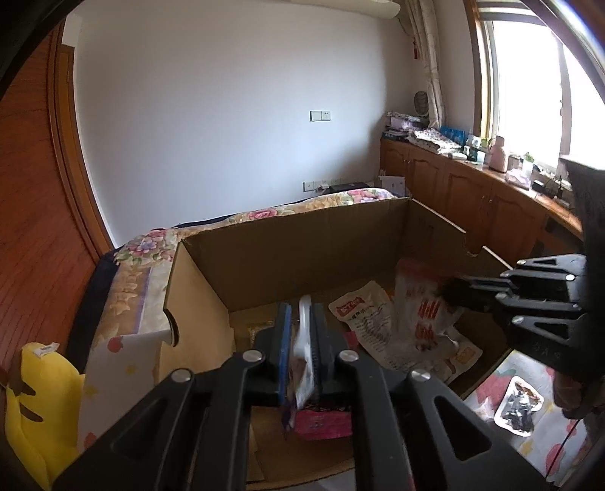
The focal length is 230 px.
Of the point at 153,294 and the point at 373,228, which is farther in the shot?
the point at 153,294

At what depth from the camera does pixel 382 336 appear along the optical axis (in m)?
0.23

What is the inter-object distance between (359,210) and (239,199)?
1637 millimetres

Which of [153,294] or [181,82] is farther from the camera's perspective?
[181,82]

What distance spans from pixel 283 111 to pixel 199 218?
1.06 meters

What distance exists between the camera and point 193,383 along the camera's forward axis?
6.6cm

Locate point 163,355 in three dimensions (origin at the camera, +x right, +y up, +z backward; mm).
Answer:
(-86, -66, -116)

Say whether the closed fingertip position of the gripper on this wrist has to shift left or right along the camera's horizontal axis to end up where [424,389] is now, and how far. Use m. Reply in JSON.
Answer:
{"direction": "right", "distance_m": 0.039}

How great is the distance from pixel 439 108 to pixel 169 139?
6.735ft

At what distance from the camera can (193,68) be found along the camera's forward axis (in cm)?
110.2

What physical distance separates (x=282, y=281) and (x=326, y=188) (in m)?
1.76

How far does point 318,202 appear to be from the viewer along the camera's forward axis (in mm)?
1113

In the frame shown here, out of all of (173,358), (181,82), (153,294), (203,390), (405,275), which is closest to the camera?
(203,390)

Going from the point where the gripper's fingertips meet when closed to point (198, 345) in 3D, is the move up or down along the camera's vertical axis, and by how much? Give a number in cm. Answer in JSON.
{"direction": "down", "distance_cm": 4.6}

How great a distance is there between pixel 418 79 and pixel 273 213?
74.51 inches

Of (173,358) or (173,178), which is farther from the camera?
(173,178)

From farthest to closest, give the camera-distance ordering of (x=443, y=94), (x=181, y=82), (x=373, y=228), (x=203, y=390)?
(x=443, y=94) → (x=181, y=82) → (x=373, y=228) → (x=203, y=390)

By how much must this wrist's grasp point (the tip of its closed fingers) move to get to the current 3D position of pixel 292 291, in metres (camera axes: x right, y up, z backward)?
(-0.010, -0.020, -0.175)

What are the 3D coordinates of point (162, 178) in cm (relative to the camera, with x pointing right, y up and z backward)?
(-104.3, 54.0, -147.1)

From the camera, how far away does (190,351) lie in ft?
0.51

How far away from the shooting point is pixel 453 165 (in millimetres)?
1174

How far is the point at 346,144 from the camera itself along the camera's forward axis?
1.77 meters

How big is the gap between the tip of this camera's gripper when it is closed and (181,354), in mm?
94

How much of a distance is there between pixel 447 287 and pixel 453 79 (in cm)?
200.5

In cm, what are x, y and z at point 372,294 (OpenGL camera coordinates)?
(9.5, -5.8, -29.0)

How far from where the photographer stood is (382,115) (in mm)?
1684

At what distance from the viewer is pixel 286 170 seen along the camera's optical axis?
5.766 feet
